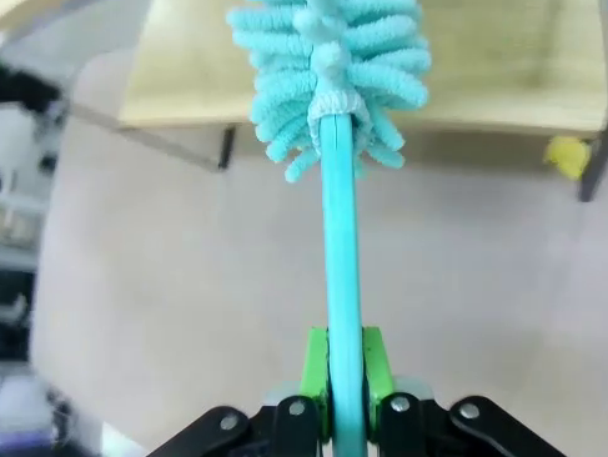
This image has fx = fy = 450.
Of the pair the surface at [308, 244] and the surface at [443, 104], the one farther out is the surface at [308, 244].
Of the pair the surface at [398, 33] and the surface at [200, 438], the one farther out is the surface at [398, 33].
Between the surface at [93, 437] and the surface at [140, 340], the lens is nearest to the surface at [140, 340].
From where the picture was taken, the surface at [526, 304] is about 35.5 centimeters away.
The distance from the surface at [308, 244] to the surface at [140, 340] is 28.0 centimeters.
